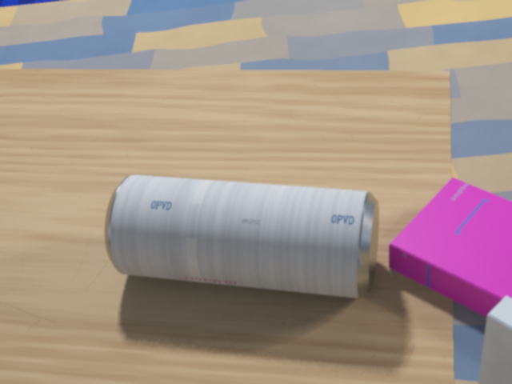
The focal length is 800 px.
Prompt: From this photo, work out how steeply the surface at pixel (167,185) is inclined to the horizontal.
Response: Approx. 12°

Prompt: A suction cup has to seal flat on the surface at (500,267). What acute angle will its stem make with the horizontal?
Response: Approx. 90°

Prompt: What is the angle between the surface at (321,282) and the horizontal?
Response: Approx. 88°

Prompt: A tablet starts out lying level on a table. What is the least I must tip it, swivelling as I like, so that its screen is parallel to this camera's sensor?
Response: Approx. 48°

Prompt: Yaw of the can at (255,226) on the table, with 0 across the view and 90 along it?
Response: Approx. 13°

